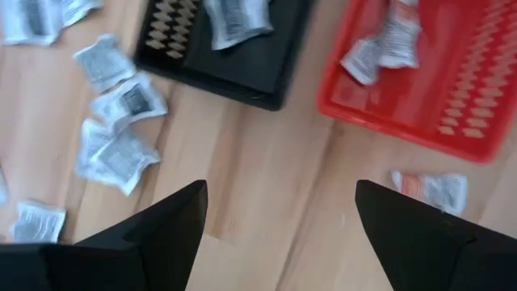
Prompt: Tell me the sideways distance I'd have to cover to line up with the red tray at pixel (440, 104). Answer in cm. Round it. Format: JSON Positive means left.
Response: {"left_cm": -13}

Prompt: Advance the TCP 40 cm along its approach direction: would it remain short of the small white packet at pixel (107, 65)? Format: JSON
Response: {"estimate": false}

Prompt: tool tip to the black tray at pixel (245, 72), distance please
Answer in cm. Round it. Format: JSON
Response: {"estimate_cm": 14}

